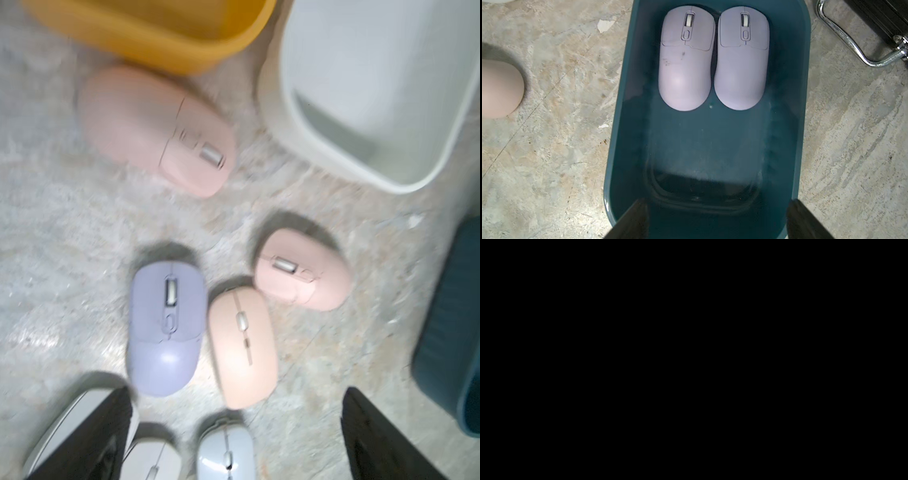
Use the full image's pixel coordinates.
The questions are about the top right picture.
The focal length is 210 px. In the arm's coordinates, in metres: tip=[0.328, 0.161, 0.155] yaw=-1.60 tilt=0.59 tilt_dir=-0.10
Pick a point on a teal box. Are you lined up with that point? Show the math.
Teal box: pixel (803, 103)
Going straight down, the gripper lands at: (707, 157)
Gap right in the picture ≈ 0.085 m
Gap up in the picture ≈ 0.056 m
Picture right, in the arm's axes = (cos(yaw), sin(yaw)) = (cos(-1.60), sin(-1.60)) = (-0.029, -1.000)
Picture up, in the arm's axes = (-sin(yaw), cos(yaw)) = (1.000, -0.029)
Move = gap right · picture right + gap up · picture up = 0.085 · (-0.029, -1.000) + 0.056 · (1.000, -0.029) = (0.054, -0.087) m
Goal = tip + move = (0.328, 0.161) + (0.054, -0.087) = (0.382, 0.074) m
Distance to move = √(0.054² + (-0.087)²) = 0.102 m
Lined up (within 0.02 m)? 0.102 ≥ 0.02, so no
